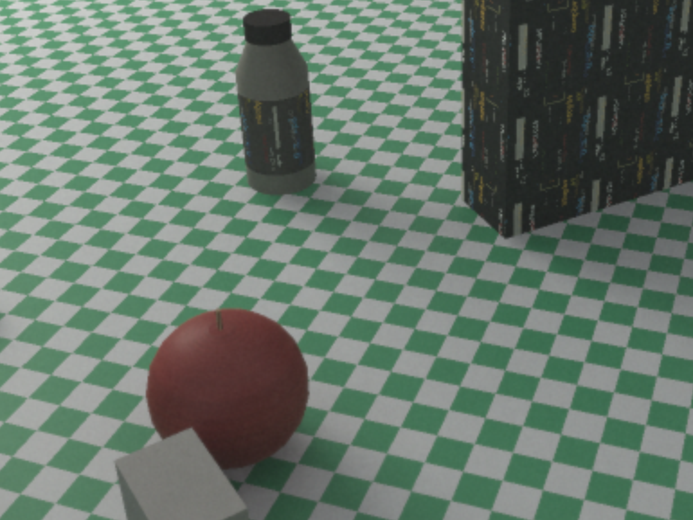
Q1. How far away from the viewer does the bottle at pixel <274, 107> sit? [centimeters]
A1. 68.0 centimetres

Q2. Distance of the bottle at pixel <274, 107> relative to point <15, 459>? [centimeters]
A2. 26.9 centimetres

Q3. Between point <366, 486> and point <337, 168>, how much farther out is the latter? [centimeters]
A3. 24.8 centimetres

Q4. What's the camera depth reading for point <278, 411>? [centimeters]
A4. 47.9 centimetres

Q5. Which of point <567, 123> and point <168, 121> is at the front, depth-wise?
A5. point <567, 123>

Q6. What's the distance from my viewpoint to point <15, 459>? [centimeters]
A6. 52.5 centimetres

Q7. Find the depth of point <258, 81>. [centimeters]
A7. 67.2 centimetres

